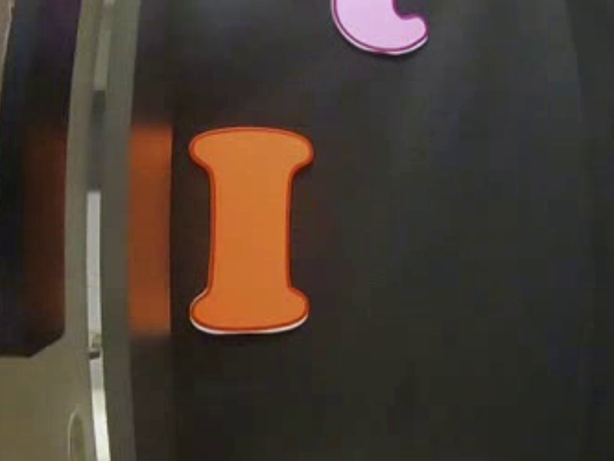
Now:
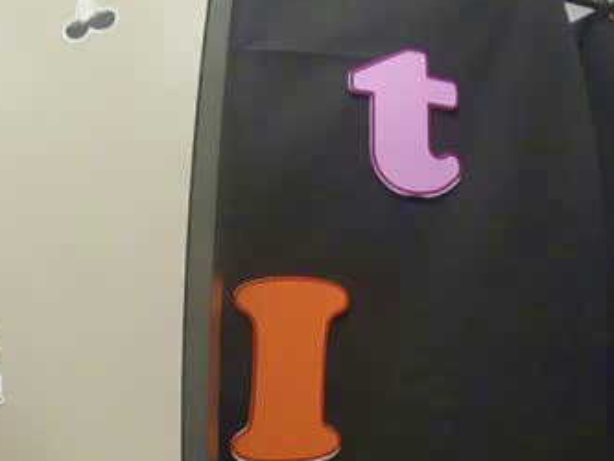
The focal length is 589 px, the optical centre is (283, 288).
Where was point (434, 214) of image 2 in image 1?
[400, 73]
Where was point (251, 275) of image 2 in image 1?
[208, 126]
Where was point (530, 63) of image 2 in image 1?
out of view
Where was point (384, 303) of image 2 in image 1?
[350, 157]
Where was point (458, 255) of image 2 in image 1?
[427, 113]
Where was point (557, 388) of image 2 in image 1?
[538, 258]
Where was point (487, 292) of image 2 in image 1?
[459, 153]
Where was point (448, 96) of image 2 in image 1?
out of view
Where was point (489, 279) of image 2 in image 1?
[460, 140]
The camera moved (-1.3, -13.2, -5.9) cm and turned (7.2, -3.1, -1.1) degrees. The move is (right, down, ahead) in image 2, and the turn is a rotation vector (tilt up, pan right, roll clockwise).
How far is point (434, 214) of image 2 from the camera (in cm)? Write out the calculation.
In image 1: (400, 73)
Lens distortion: too large to triangulate
Depth ≈ 95.8 cm
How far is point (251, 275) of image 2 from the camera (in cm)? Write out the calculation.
In image 1: (208, 126)
Lens distortion: too large to triangulate
Depth ≈ 91.0 cm
